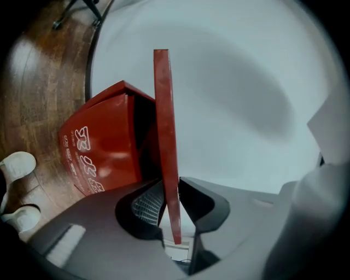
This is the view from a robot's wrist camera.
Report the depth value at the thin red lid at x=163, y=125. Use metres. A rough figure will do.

Approximately 0.09 metres.

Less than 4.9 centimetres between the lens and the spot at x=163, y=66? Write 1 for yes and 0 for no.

0

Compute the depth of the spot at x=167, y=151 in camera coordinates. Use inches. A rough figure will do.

That's 4 inches.

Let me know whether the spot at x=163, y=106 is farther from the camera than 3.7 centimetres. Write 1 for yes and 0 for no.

1

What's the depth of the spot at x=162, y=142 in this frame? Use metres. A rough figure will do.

Around 0.09 metres.

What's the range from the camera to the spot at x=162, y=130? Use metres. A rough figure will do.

Estimated at 0.09 metres.

